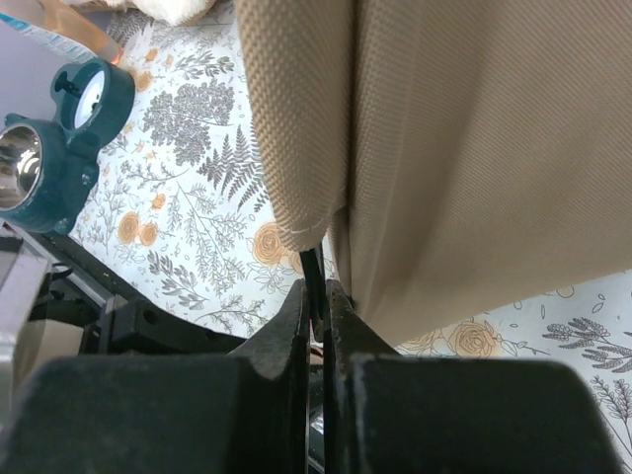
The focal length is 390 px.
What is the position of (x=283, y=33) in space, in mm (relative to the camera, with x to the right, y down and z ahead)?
(-6, -36, 66)

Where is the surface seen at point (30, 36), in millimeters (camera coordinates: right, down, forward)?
(-372, -263, 491)

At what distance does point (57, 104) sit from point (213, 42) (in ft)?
0.882

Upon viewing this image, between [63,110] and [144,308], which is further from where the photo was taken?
[63,110]

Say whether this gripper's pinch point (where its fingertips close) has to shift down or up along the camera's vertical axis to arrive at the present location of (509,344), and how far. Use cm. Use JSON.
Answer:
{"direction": "down", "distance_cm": 4.6}

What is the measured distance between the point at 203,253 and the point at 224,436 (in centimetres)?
37.9

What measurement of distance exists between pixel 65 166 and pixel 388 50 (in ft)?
1.809

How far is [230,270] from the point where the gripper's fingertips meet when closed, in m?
0.237

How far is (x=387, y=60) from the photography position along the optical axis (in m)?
0.078

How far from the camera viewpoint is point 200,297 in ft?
1.256

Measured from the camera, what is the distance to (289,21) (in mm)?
65

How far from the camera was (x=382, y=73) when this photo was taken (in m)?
0.080

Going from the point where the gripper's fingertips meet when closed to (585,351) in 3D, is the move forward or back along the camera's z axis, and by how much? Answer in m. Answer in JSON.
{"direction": "forward", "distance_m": 0.076}

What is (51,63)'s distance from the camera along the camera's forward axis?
59.6 cm

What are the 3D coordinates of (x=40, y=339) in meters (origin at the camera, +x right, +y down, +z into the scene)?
(-0.107, 0.037, 0.146)

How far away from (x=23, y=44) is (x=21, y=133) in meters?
0.153

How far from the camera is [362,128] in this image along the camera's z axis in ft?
0.294

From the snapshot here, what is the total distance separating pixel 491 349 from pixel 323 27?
0.782ft

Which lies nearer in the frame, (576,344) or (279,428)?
(279,428)

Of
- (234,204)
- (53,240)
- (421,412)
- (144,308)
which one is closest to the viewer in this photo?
(421,412)

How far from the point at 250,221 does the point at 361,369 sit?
0.346 meters

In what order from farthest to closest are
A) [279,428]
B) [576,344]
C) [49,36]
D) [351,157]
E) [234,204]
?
[49,36], [234,204], [576,344], [351,157], [279,428]

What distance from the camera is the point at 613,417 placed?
21.3 cm

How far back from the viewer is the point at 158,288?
1.363 ft

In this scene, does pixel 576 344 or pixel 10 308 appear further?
pixel 576 344

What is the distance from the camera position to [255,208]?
371 mm

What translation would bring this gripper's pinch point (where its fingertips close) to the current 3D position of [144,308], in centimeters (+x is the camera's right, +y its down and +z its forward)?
(-7.6, 1.0, 2.1)
